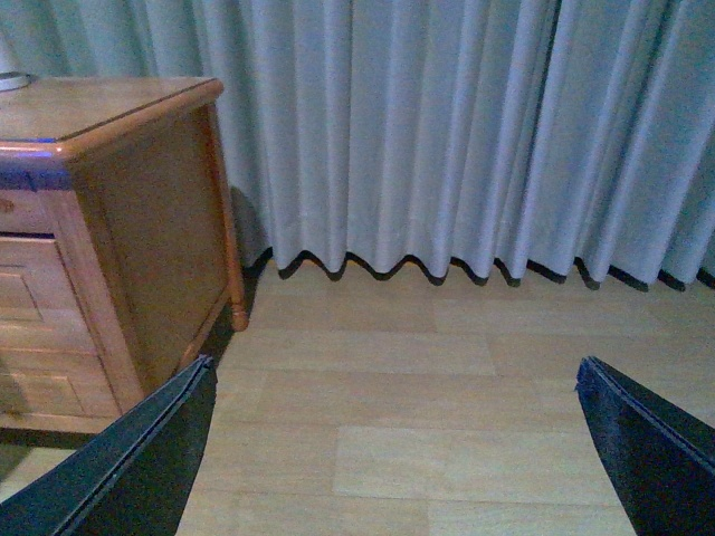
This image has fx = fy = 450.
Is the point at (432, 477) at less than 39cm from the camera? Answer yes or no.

no

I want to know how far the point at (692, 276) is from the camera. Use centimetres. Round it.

approx. 105cm

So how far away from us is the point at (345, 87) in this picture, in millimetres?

approx. 880mm

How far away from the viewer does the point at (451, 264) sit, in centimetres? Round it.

approx. 124cm

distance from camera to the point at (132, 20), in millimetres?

approx. 865mm

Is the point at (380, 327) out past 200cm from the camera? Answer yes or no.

no

